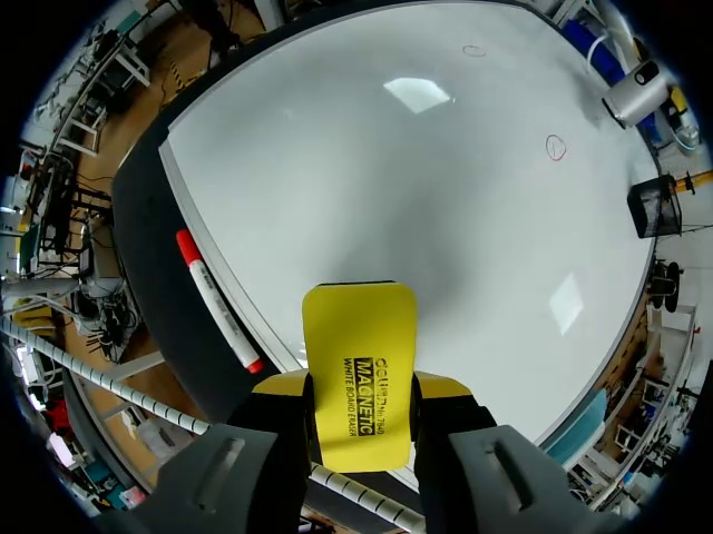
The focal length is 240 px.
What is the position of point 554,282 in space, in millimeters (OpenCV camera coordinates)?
(179, 9, 165)

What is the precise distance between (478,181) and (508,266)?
7.4cm

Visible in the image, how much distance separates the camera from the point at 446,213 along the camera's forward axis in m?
0.168

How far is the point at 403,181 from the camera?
0.553 ft

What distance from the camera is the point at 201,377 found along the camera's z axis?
0.169 m

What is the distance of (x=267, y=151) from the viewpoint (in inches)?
6.72

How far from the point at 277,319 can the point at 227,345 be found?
5.6cm

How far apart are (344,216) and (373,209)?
0.022m

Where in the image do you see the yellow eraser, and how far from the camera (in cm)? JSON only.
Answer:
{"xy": [358, 344], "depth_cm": 9.2}

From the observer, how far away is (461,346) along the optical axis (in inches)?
6.54

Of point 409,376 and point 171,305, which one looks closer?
point 409,376

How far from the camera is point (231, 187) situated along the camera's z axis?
0.561 feet

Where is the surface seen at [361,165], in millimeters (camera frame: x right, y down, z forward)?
(-1, -83, 169)

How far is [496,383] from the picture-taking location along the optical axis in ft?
0.541

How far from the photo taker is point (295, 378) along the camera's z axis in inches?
3.42

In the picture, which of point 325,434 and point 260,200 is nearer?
point 325,434

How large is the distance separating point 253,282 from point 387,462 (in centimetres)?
15.3
